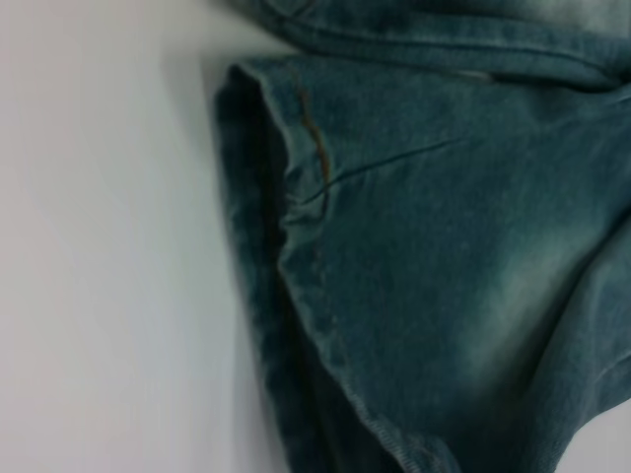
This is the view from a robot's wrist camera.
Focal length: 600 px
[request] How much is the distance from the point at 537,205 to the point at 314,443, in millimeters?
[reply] approx 144 mm
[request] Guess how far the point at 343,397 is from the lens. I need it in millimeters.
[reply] I'd say 181 mm.
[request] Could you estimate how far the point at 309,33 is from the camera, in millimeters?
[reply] That's 174 mm.
